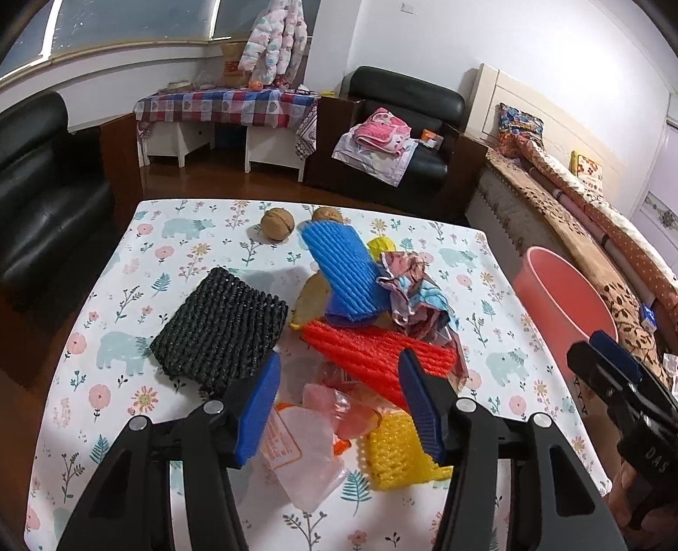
What's the camera's distance to the spot at pixel (290, 110)? Answer in a sentence. I'd say 48.9 inches.
What's the camera's distance to the spot at pixel (351, 164)? Answer in a sentence. I'd say 51.5 inches.
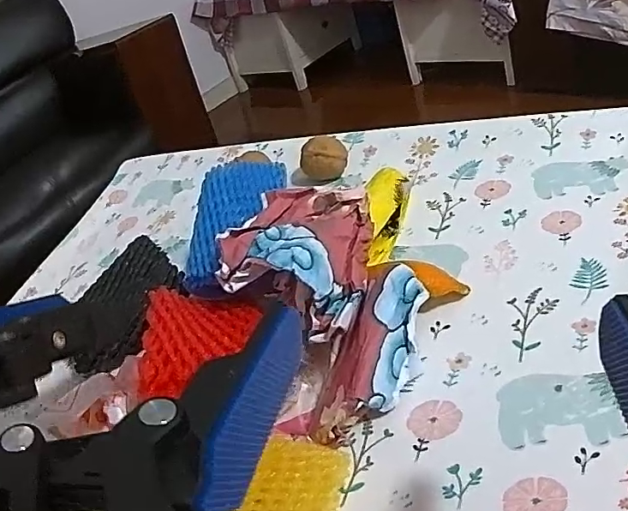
What's the camera's distance to the spot at pixel (63, 34)? Answer in a sentence. I'd say 56.0 inches.
What's the camera's distance to the spot at pixel (251, 33)? Answer in a sentence. I'd say 80.1 inches.
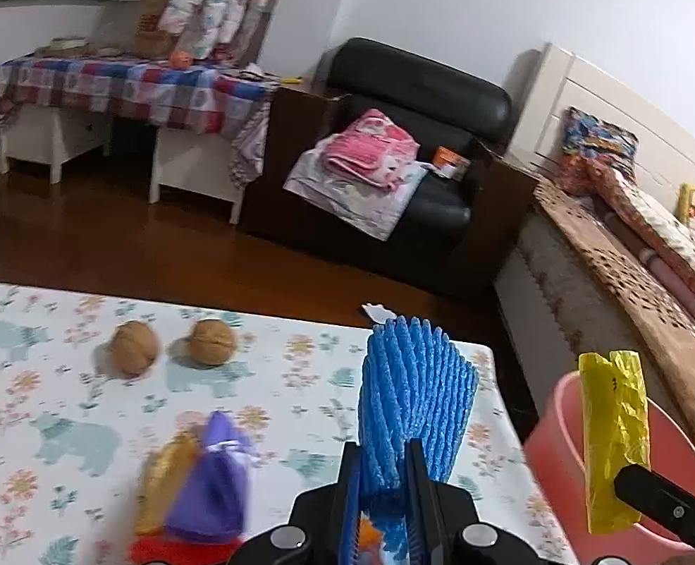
What's the camera's distance to the spot at pixel (655, 118)? Answer in a sentence. I'd say 64.7 inches.
What's the camera's distance to the spot at pixel (491, 339)? Answer in a sentence. I'd say 55.0 inches.
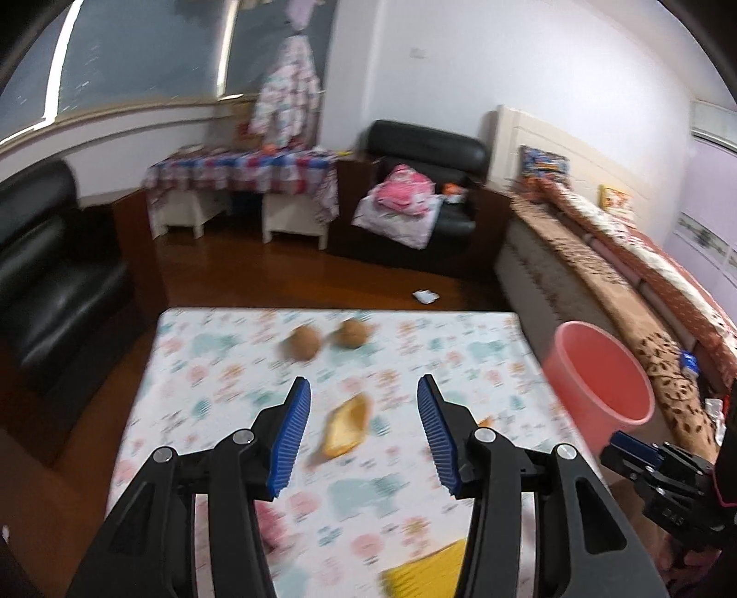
What's the camera's distance to the spot at pixel (340, 424)? Answer in a sentence. I'd say 9.8 inches.
What's the camera's distance to the spot at pixel (457, 437)? Answer in a sentence. I'd say 3.0 inches.
